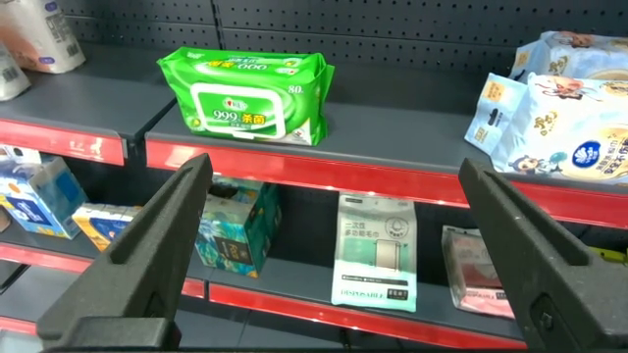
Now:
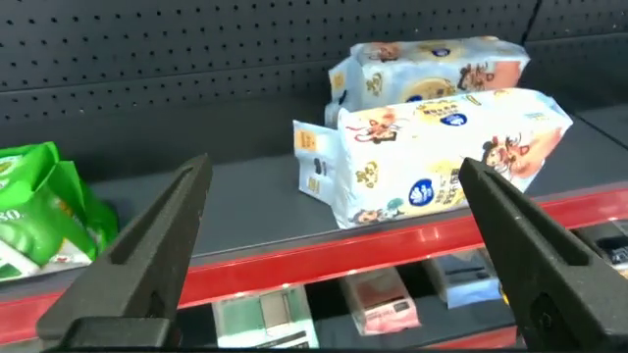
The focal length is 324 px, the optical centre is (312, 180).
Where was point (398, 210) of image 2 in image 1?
[558, 165]
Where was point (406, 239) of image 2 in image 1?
[551, 198]
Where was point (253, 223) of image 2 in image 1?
[425, 150]
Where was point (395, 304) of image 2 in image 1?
[498, 292]
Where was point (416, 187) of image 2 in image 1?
[583, 147]
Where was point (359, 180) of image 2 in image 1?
[536, 126]
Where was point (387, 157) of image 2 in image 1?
[569, 111]
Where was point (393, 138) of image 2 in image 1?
[579, 98]
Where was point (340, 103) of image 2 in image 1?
[515, 79]
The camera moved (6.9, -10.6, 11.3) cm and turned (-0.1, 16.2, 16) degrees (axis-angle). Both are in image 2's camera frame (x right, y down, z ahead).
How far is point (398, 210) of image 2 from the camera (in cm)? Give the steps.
Match in image 1: (558, 165)
Lens distortion: small
Corrected for the turn = (558, 165) rotated by (0.1, -16.2, -16) degrees = (426, 121)
Parallax in y = 121 - 210 = -89 px
Pixels from centre = 121 - 180 = -59 px
Depth = (focal length × move down - pixels from centre × move ahead) / parallax = (324 × (-10.6) - (-59) × 11.3) / (-89) = (-3434.4 - (-666.7)) / (-89) = -2767.7 / (-89) = 31.1 cm
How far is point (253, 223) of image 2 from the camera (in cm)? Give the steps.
Match in image 1: (425, 150)
Lens distortion: small
Corrected for the turn = (425, 150) rotated by (0.1, -16.2, -16) degrees = (318, 135)
Parallax in y = 135 - 223 = -88 px
Pixels from centre = 135 - 180 = -45 px
Depth = (focal length × move down - pixels from centre × move ahead) / parallax = (324 × (-10.6) - (-45) × 11.3) / (-88) = (-3434.4 - (-508.5)) / (-88) = -2925.9 / (-88) = 33.2 cm
